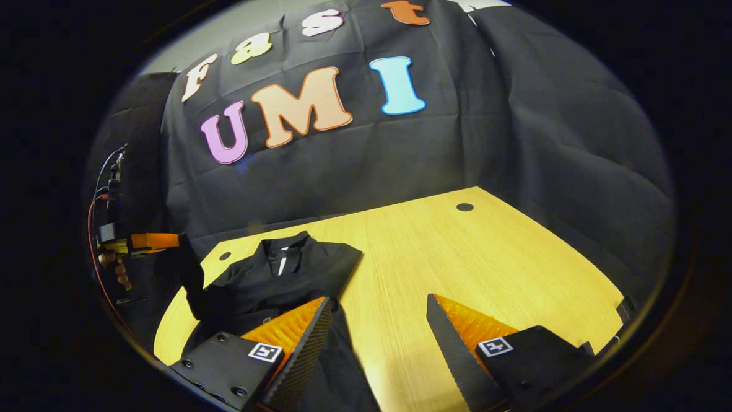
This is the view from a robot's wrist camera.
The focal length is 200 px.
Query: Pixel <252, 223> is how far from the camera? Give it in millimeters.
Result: Roughly 868 millimeters
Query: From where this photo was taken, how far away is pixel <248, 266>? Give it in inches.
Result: Roughly 19.0 inches
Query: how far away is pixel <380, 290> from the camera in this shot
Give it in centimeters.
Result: Roughly 32.5 centimeters
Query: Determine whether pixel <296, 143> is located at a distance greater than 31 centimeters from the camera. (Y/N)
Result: Y
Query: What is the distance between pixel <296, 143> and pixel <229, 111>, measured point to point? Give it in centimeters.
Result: Roughly 41.0 centimeters
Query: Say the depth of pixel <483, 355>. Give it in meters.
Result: Roughly 0.051 meters
